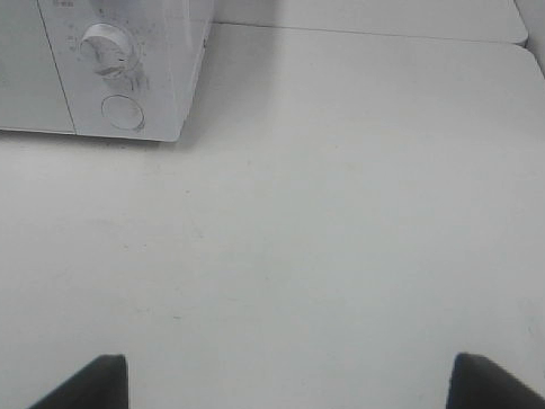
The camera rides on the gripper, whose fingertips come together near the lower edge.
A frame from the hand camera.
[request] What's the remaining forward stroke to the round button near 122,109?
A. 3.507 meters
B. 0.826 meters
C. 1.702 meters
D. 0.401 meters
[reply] D. 0.401 meters
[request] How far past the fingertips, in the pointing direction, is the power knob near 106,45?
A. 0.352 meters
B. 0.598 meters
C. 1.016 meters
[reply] A. 0.352 meters
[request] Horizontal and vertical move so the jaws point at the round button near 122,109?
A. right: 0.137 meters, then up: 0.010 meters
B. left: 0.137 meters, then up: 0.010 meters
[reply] B. left: 0.137 meters, then up: 0.010 meters
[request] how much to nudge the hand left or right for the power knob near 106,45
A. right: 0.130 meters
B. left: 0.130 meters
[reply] B. left: 0.130 meters
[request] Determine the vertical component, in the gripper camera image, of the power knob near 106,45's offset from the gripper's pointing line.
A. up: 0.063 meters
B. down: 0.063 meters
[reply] A. up: 0.063 meters
